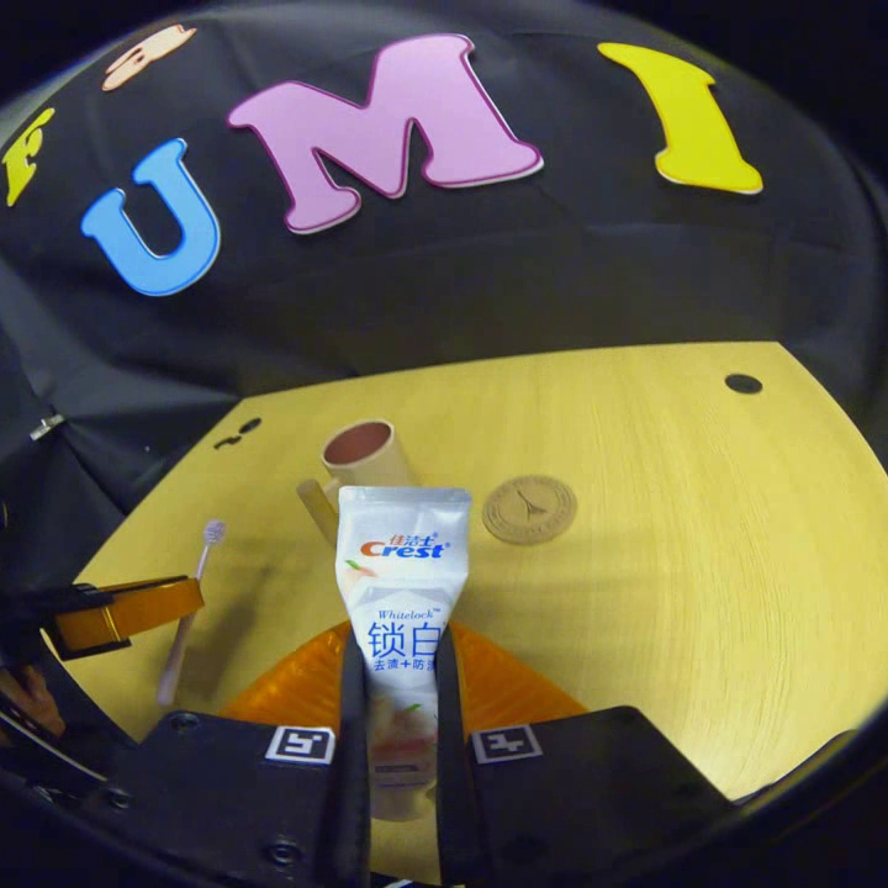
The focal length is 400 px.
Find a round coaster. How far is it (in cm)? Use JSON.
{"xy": [528, 509], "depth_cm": 35.1}
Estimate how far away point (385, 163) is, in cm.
38.3
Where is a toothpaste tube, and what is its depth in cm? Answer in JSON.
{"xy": [402, 522], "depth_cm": 13.8}
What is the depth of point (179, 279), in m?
0.60
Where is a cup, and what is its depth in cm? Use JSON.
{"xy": [359, 442], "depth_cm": 40.3}
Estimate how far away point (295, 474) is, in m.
0.56
